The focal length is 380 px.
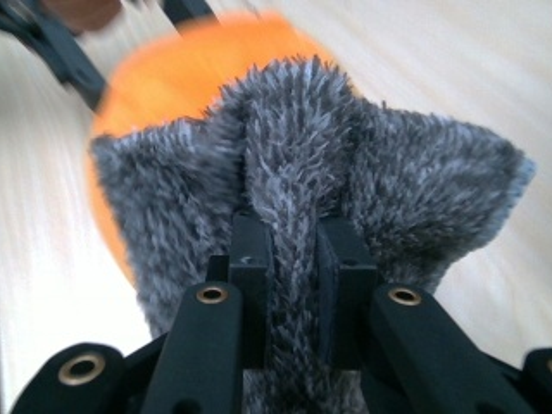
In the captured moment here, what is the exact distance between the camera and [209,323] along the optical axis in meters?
0.059

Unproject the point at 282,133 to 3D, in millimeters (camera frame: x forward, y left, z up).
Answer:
(80, -1, 16)

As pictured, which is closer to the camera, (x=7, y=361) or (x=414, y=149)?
(x=414, y=149)

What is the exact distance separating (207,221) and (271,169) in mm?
20

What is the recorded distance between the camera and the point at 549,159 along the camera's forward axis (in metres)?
0.251

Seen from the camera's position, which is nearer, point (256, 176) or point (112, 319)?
point (256, 176)

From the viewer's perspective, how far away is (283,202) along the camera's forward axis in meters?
0.083

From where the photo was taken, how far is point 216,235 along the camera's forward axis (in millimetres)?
89

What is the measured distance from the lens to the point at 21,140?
0.275 meters

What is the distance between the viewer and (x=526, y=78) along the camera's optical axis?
0.297 meters

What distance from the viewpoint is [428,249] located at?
95mm

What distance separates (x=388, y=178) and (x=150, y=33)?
34.4 centimetres

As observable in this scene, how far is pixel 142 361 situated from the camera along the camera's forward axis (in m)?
0.064

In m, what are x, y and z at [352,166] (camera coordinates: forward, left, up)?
(0.089, -0.018, 0.009)

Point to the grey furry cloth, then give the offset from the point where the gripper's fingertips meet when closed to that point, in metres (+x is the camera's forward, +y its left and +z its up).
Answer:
(314,173), offset (-0.030, -0.008, 0.014)

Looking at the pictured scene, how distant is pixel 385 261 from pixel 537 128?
0.239m

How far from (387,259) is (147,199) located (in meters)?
0.060

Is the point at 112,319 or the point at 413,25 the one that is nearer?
the point at 112,319
